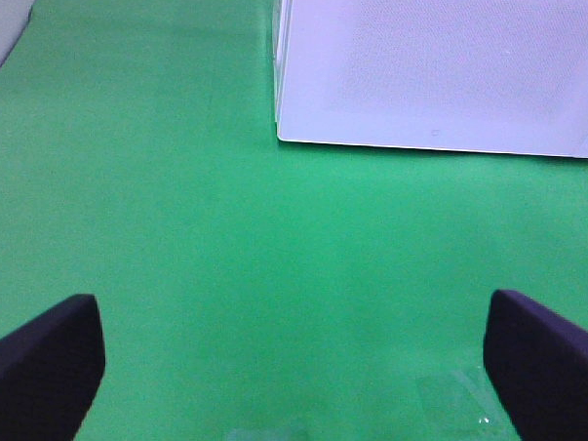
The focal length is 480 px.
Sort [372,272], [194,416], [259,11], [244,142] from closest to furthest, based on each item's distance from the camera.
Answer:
[194,416]
[372,272]
[244,142]
[259,11]

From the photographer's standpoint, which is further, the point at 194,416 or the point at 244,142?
the point at 244,142

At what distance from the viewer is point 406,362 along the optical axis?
379 millimetres

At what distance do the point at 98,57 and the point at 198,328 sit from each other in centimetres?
41.7

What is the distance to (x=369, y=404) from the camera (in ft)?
1.167

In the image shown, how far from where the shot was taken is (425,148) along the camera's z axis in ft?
1.766

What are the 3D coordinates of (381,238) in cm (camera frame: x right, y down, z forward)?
(8.4, 1.7, 45.8)

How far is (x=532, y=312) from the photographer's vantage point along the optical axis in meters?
0.104

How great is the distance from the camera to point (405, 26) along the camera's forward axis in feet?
1.420

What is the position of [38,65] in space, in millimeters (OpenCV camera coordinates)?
(-318, -192, 599)

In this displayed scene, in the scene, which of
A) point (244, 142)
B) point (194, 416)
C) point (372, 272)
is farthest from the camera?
point (244, 142)

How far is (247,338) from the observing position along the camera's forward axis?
1.256ft

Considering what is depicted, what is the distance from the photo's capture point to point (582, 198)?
0.514 m

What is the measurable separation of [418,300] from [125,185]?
0.299m

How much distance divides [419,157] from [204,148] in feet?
0.785

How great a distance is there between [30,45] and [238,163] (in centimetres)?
35.1

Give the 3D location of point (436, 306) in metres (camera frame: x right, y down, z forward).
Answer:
(0.121, 0.073, 0.413)

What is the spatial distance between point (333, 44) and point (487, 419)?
0.336 m

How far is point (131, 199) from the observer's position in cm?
46.8

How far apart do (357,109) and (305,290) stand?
203mm

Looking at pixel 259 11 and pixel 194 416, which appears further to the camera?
pixel 259 11

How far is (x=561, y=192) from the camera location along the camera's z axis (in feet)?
1.697

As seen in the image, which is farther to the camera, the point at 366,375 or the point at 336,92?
the point at 336,92
